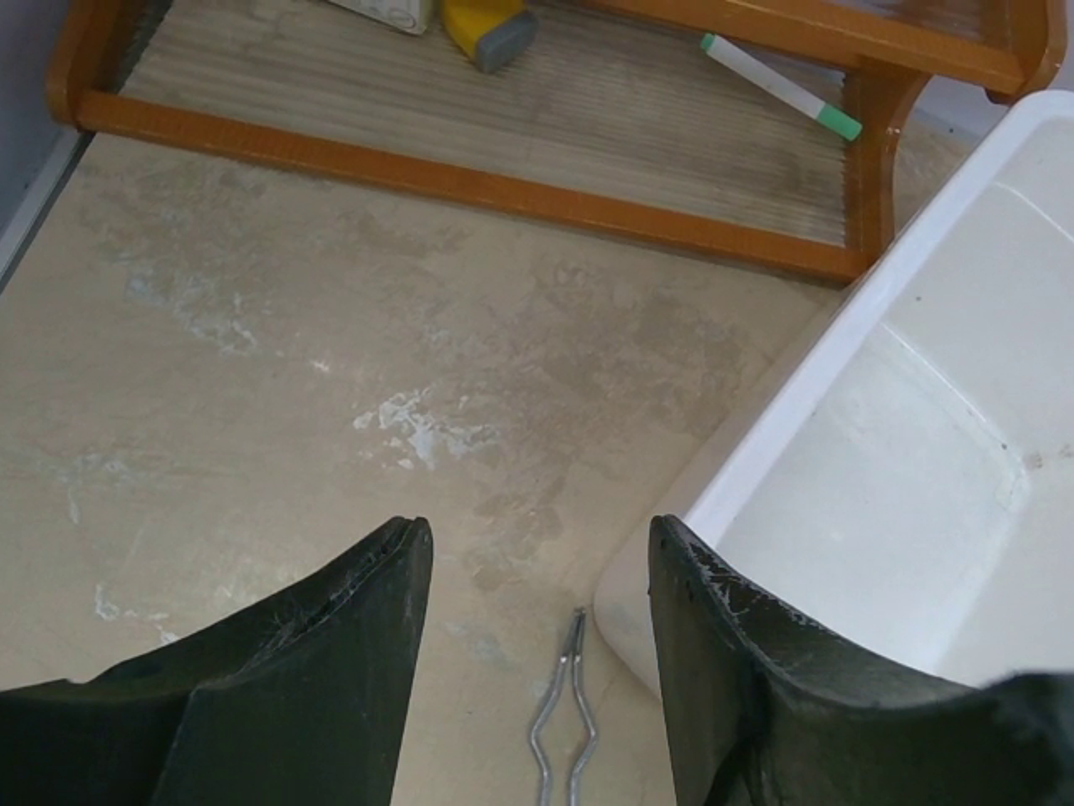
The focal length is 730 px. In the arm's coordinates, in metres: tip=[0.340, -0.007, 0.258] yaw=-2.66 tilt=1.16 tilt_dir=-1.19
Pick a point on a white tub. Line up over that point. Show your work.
White tub: pixel (985, 486)
Where the gripper would land: (446, 596)
Error right in the image ≈ 0.344 m
Error up in the image ≈ 0.074 m
Image right, in the arm's axes = (cos(yaw), sin(yaw)) = (cos(-2.66), sin(-2.66)) = (-0.886, -0.463)
Image up, in the arm's axes = (-sin(yaw), cos(yaw)) = (0.463, -0.886)
Move = error right × image right + error up × image up = 0.344 × (-0.886, -0.463) + 0.074 × (0.463, -0.886) = (-0.271, -0.225) m
Goal = tip + move = (0.340, -0.007) + (-0.271, -0.225) = (0.069, -0.232) m
Length of the move = √((-0.271)² + (-0.225)²) = 0.352 m
Already lined up (within 0.02 m)? 0.352 ≥ 0.02, so no
